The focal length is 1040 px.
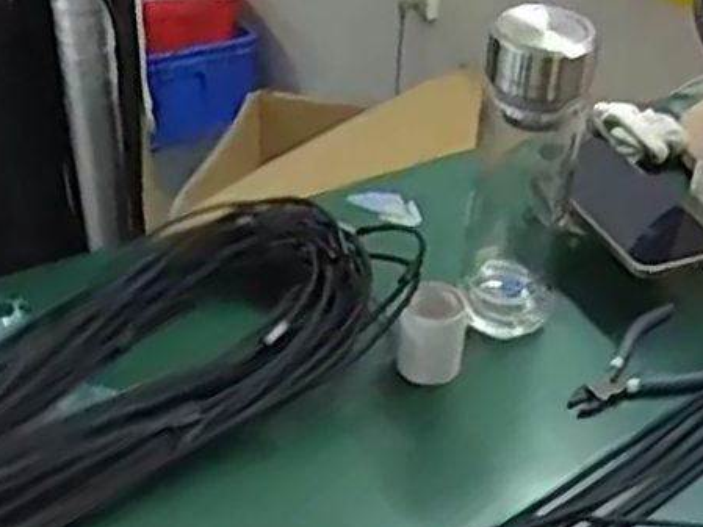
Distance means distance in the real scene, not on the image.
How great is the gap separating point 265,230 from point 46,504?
232 millimetres

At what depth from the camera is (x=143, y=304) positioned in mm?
668

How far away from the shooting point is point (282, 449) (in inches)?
24.67

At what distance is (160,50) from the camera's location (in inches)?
90.48

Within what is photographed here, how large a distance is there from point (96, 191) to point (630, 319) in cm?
37.5

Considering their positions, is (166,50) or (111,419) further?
(166,50)

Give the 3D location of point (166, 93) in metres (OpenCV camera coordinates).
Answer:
(-0.398, -0.369, 2.284)

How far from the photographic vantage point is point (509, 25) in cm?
62.0

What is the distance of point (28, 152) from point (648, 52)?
484 mm

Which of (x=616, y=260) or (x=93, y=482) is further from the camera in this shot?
(x=616, y=260)

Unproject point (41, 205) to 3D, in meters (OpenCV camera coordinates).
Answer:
(-0.213, -0.040, 0.735)

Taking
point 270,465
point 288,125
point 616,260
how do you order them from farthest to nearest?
point 288,125, point 616,260, point 270,465

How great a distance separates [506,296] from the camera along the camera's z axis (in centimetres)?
68.9

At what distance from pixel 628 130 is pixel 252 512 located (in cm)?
47.1

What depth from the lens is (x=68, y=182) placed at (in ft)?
2.397

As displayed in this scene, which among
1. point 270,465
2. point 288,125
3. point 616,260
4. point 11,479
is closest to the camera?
point 11,479

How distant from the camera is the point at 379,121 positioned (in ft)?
3.687

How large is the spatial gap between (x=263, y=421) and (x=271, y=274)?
0.454 ft

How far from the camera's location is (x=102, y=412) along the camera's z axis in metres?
0.587

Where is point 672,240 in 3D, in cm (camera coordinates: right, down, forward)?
(23.8, -1.7, 75.6)

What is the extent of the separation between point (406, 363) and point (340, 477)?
8.0 centimetres

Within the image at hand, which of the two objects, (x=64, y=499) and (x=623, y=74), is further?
(x=623, y=74)

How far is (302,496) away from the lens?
621 millimetres
